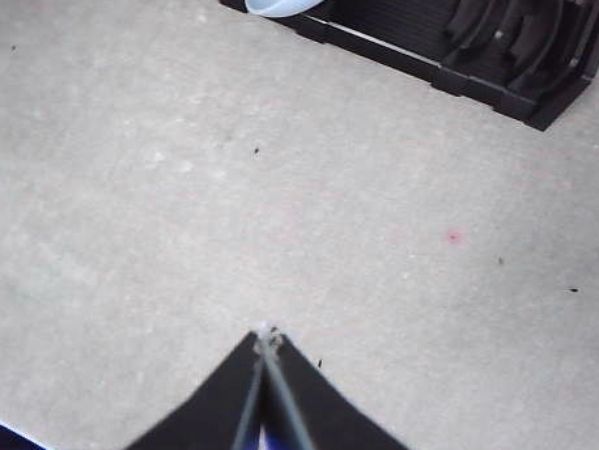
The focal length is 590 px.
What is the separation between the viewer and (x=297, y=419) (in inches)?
3.54

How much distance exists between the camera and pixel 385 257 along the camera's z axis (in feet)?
1.42

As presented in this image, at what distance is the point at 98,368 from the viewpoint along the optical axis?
1.349 feet

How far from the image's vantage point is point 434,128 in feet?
1.50

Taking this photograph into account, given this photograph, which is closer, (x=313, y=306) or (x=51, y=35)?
(x=313, y=306)

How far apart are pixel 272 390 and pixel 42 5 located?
472 mm

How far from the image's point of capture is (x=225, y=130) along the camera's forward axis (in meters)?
0.46

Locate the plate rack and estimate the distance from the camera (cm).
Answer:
(483, 17), 44.9 cm

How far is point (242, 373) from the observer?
10.5cm

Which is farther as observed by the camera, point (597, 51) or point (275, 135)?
point (275, 135)

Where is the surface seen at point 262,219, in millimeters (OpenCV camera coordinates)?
(-28, -4, 438)

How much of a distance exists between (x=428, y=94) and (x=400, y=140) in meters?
0.04

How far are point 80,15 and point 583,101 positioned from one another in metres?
0.40

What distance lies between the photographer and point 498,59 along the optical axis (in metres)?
0.46

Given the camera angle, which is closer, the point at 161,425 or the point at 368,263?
the point at 161,425

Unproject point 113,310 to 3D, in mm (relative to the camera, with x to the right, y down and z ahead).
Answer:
(-135, 62, 421)

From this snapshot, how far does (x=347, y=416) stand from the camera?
92 mm

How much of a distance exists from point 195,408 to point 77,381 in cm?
35.6
